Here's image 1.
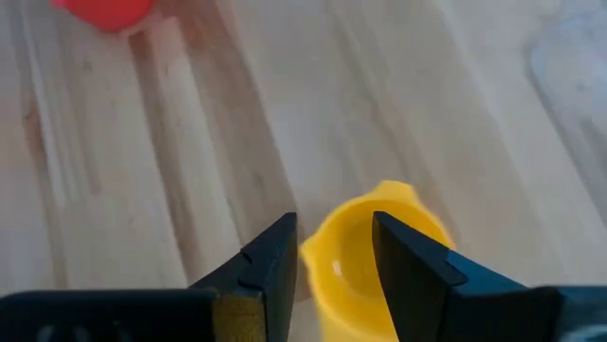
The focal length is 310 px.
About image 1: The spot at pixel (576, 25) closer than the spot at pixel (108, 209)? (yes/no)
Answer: Yes
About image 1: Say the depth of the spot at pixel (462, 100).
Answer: I'd estimate 19.5 cm.
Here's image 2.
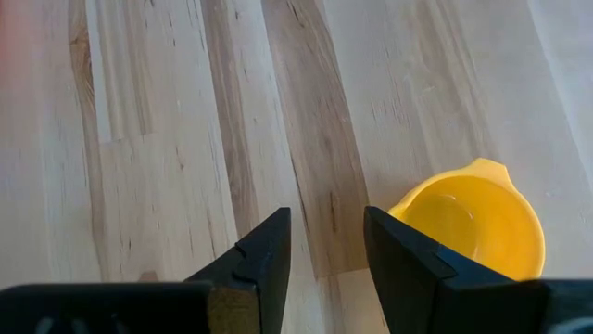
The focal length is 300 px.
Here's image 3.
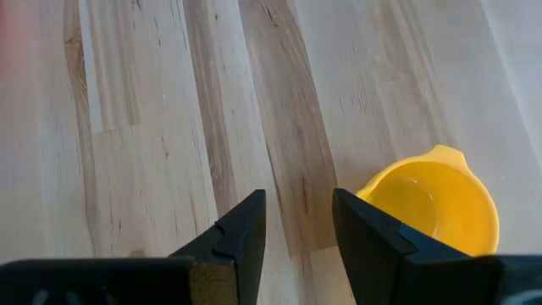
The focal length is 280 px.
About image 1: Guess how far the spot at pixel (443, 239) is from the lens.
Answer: Maybe 15.0 cm.
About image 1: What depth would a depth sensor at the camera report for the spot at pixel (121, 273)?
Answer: I'd estimate 21.5 cm.
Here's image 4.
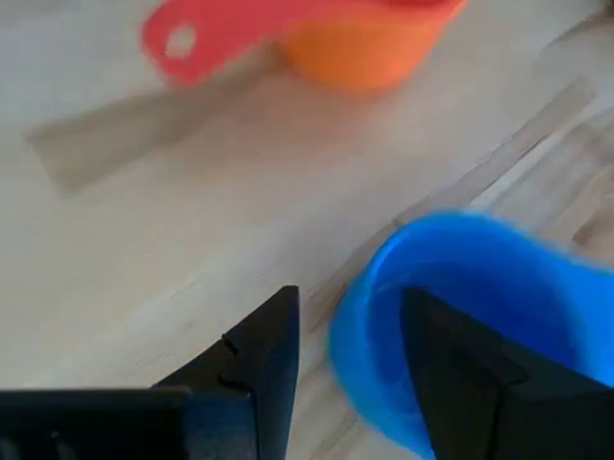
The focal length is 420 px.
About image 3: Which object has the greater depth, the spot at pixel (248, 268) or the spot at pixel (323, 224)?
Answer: The spot at pixel (323, 224) is farther.
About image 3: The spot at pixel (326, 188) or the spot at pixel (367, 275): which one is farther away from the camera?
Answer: The spot at pixel (326, 188) is the farther one.
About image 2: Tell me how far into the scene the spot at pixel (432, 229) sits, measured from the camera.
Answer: 18.7 cm from the camera.
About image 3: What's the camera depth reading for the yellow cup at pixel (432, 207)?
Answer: Depth: 18.5 cm.
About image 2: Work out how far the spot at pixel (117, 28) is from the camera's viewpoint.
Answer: Estimated at 22.2 cm.
